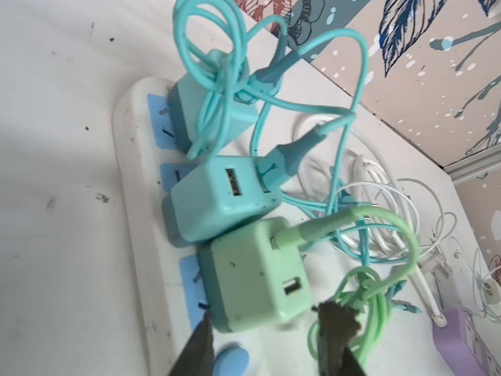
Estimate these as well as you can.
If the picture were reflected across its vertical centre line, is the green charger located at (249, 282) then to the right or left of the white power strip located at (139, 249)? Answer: left
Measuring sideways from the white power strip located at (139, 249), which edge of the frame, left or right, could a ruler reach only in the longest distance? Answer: right
